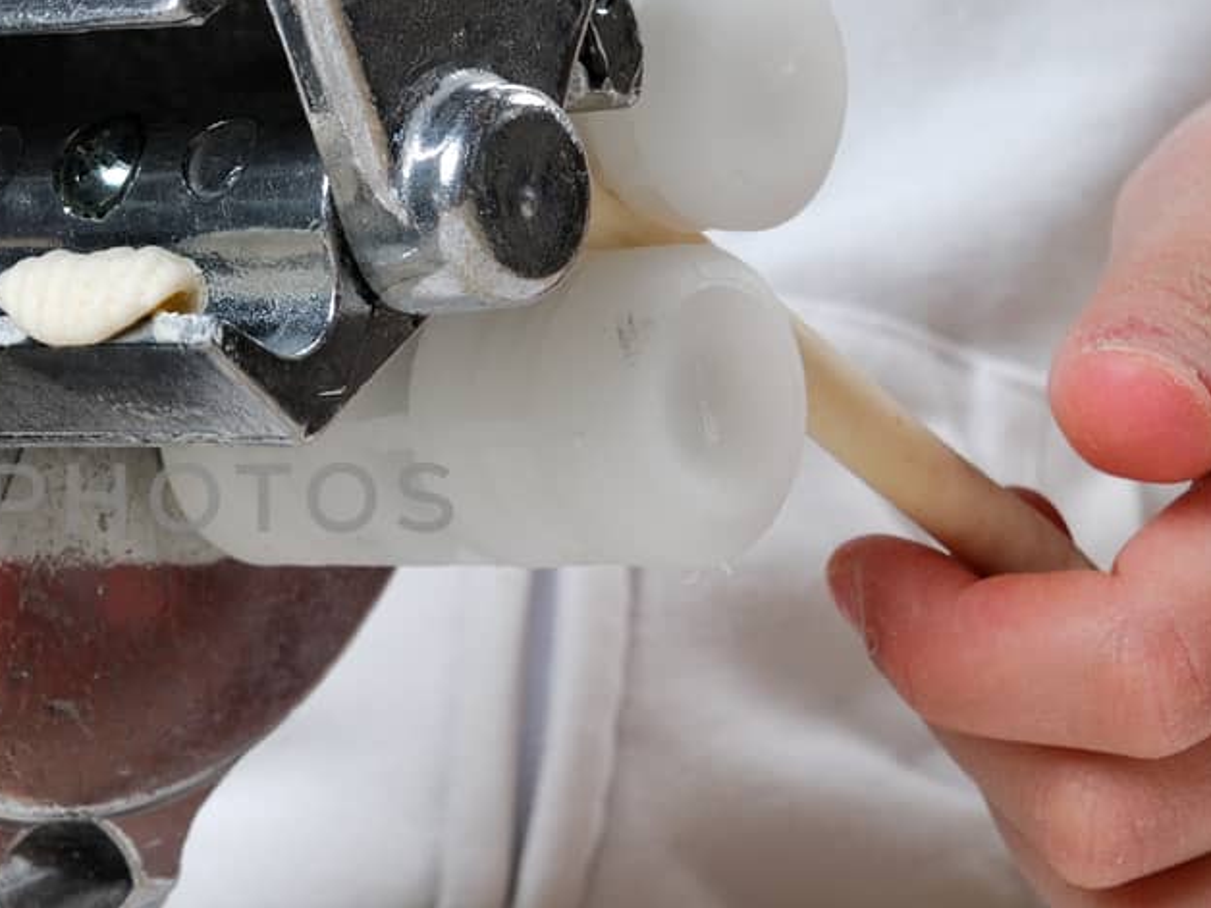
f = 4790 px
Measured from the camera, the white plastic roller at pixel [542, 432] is 18.3 inches away.
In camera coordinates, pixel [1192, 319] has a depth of 19.0 inches.
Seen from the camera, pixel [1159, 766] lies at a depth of 19.8 inches.
